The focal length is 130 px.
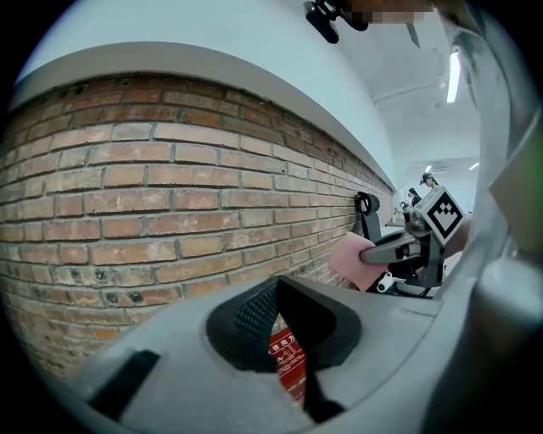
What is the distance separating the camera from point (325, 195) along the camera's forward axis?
611mm

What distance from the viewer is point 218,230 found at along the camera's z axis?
1.078 feet

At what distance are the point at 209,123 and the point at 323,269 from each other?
0.776 meters

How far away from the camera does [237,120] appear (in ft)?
1.121

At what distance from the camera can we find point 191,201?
0.935ft

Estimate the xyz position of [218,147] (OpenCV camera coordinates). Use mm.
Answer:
(-153, -189, 318)

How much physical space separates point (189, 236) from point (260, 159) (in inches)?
12.16

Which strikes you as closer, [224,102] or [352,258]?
[352,258]

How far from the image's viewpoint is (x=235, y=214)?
0.353 metres

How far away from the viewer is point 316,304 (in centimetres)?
6.6

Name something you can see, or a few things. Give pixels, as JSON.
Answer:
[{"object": "box", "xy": [288, 362]}]

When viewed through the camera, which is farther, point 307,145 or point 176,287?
point 307,145

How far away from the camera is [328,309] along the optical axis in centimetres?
5.6

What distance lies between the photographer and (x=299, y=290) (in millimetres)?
82

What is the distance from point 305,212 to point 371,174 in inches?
47.91

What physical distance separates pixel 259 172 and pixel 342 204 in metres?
0.568

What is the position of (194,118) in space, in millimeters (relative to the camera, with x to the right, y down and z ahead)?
(-217, -269, 269)

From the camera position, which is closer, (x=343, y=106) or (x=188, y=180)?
(x=188, y=180)
